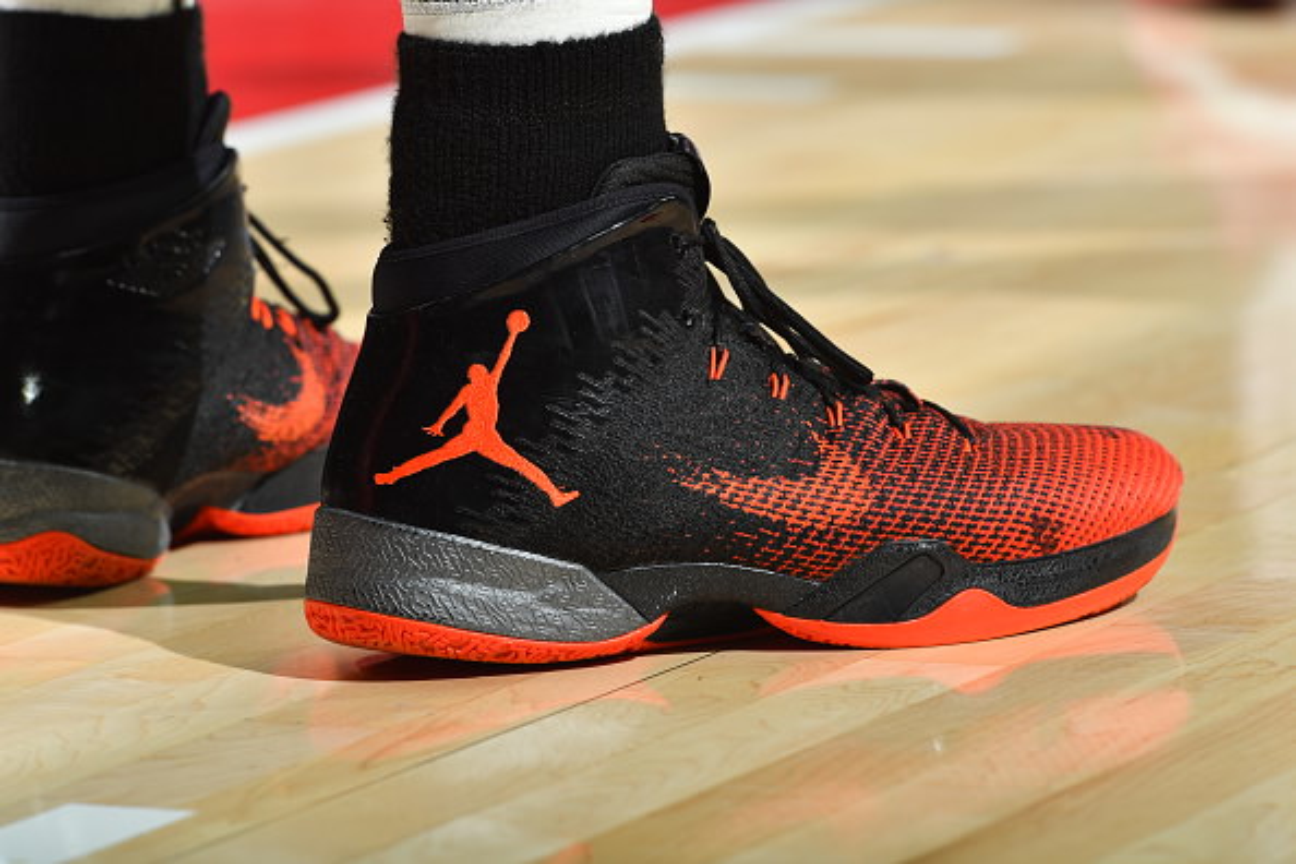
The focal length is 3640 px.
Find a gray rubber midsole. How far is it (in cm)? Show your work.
Position in the image: (459, 581)
Opposite edges: (310, 550), (646, 620)
Size in pixels = sqrt((646 - 310)^2 + (620 - 550)^2) = 343 px
Physical size: about 12.4 cm
Distance = focal length * physical size / size in pixels = 3640 * 12.4 / 343 = 131.6 cm
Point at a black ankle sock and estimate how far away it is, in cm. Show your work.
Position in the image: (516, 127)
Opposite edges: (391, 175), (660, 73)
Size in pixels = sqrt((660 - 391)^2 + (175 - 73)^2) = 288 px
Physical size: about 10.4 cm
Distance = focal length * physical size / size in pixels = 3640 * 10.4 / 288 = 131.4 cm
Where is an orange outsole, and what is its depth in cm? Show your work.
Position in the image: (908, 633)
Opposite edges: (319, 633), (1164, 561)
Size in pixels = sqrt((1164 - 319)^2 + (633 - 561)^2) = 848 px
Physical size: about 31.5 cm
Distance = focal length * physical size / size in pixels = 3640 * 31.5 / 848 = 135.2 cm
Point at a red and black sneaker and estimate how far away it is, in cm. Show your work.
Position in the image: (686, 461)
Opposite edges: (345, 415), (1170, 526)
Size in pixels = sqrt((1170 - 345)^2 + (526 - 415)^2) = 832 px
Physical size: about 30.4 cm
Distance = focal length * physical size / size in pixels = 3640 * 30.4 / 832 = 133.0 cm
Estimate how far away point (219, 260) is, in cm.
148.0
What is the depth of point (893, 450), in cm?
136.7
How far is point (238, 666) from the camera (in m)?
1.362
